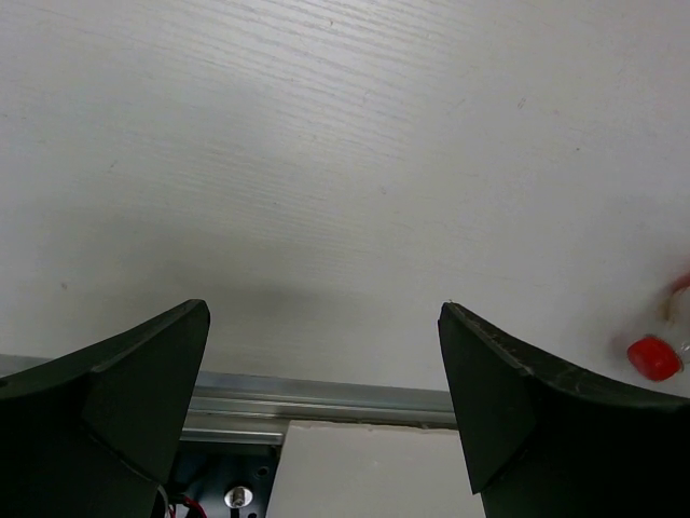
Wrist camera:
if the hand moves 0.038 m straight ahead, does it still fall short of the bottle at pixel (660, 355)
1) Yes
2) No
1
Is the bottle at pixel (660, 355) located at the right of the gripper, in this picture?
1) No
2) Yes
2
